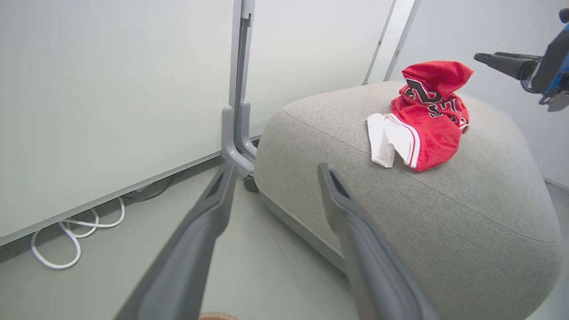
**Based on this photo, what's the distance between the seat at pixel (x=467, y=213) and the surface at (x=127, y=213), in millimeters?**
Straight line: 748 millimeters.

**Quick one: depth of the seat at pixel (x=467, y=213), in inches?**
The depth is 11.6 inches.

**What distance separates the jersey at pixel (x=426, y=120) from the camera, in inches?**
16.0 inches.

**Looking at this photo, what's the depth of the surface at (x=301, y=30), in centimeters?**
The depth is 79.0 centimeters.

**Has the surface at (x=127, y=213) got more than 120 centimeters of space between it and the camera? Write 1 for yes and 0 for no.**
0

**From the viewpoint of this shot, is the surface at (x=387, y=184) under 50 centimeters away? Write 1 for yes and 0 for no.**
1

